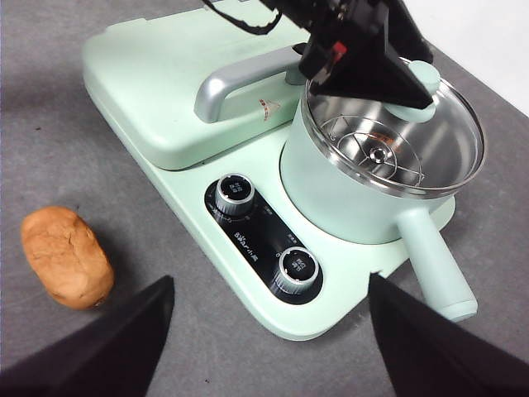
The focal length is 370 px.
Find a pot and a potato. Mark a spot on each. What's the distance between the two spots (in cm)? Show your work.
Pot: pixel (368, 173), depth ≈ 26.9 cm
Potato: pixel (63, 251), depth ≈ 29.0 cm
Gap across the image ≈ 23.9 cm
Depth gap = 29.0 - 26.9 = 2.1 cm
Distance = √(gap across the image² + depth gap²) = √(23.9² + 2.1²) = 24.0 cm
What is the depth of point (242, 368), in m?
0.32
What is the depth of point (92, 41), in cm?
36.5
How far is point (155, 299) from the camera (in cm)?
10.4
